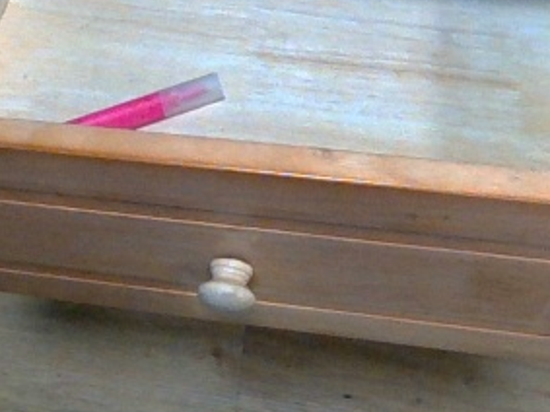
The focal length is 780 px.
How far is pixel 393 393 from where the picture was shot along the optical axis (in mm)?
647

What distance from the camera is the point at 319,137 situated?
411 millimetres

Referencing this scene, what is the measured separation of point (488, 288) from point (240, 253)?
3.95 inches

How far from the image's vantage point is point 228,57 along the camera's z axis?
435 mm

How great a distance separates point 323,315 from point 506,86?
0.168 m

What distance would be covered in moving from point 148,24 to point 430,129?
170mm

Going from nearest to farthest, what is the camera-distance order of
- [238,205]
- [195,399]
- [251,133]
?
1. [238,205]
2. [251,133]
3. [195,399]

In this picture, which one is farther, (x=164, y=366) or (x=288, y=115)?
(x=164, y=366)

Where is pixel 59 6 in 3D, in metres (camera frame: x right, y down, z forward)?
(-0.129, -0.119, 0.446)

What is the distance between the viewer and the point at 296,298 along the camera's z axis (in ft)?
1.158

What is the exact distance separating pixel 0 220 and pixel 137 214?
6.4 cm

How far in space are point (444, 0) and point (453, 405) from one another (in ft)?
1.105

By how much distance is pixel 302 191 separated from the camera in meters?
0.276

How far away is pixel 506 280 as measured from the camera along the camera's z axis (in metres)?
0.315

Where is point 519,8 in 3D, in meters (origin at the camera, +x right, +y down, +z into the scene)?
(0.141, -0.115, 0.461)

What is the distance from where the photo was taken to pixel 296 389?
0.643 metres

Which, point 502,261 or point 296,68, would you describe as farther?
point 296,68

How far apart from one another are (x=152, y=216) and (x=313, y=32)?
191mm

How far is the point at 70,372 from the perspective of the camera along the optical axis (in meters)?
0.636

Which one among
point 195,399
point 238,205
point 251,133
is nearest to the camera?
point 238,205

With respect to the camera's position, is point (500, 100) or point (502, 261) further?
point (500, 100)

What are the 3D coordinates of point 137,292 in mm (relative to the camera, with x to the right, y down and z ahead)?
(-66, 41, 368)

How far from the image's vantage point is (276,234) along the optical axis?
0.303 meters
